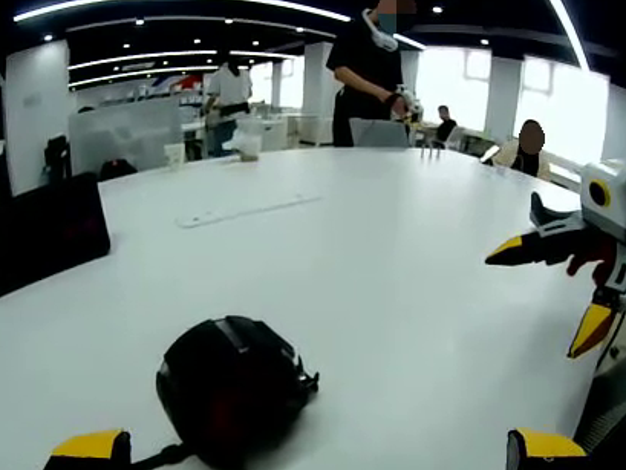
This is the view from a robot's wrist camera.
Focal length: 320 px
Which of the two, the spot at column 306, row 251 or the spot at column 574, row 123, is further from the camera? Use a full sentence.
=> Of the pair the spot at column 306, row 251 and the spot at column 574, row 123, the one farther out is the spot at column 574, row 123.
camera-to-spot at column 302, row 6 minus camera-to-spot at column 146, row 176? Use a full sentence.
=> Depth-wise, the spot at column 302, row 6 exceeds the spot at column 146, row 176 by 3.287 metres.
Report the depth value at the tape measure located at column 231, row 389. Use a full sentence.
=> From where the picture was taken, the tape measure located at column 231, row 389 is about 0.151 metres away.
